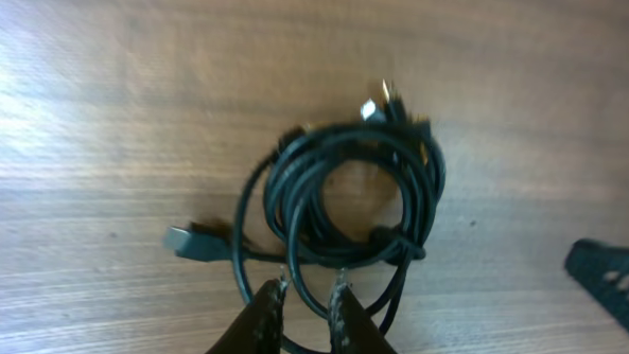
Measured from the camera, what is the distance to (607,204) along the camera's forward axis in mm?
318

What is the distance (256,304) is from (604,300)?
0.169 m

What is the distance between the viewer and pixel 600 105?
0.302 m

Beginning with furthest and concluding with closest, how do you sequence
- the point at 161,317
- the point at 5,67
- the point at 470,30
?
the point at 470,30
the point at 161,317
the point at 5,67

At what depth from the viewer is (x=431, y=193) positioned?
216 millimetres

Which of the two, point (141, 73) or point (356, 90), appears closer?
point (141, 73)

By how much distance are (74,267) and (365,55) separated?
0.226 meters

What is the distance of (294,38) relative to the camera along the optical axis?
0.221 metres

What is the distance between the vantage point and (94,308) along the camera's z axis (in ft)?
0.672

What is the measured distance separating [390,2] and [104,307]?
0.891 ft

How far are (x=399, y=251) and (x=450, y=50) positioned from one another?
15.2 centimetres

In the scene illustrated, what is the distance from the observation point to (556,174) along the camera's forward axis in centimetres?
29.6

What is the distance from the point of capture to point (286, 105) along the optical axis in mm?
224

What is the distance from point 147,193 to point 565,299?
365 mm

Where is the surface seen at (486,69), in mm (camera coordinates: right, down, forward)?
(132, -83, 265)

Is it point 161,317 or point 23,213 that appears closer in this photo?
point 23,213

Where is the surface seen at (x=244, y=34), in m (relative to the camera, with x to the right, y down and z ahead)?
(-0.043, -0.089, 0.212)

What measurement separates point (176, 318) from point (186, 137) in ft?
0.382

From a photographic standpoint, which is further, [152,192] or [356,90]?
[356,90]

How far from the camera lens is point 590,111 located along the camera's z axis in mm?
299

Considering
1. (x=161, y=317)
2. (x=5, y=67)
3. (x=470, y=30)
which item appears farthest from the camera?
(x=470, y=30)

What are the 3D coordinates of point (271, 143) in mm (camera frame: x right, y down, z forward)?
(-28, -22, 224)

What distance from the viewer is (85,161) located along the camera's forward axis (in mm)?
195
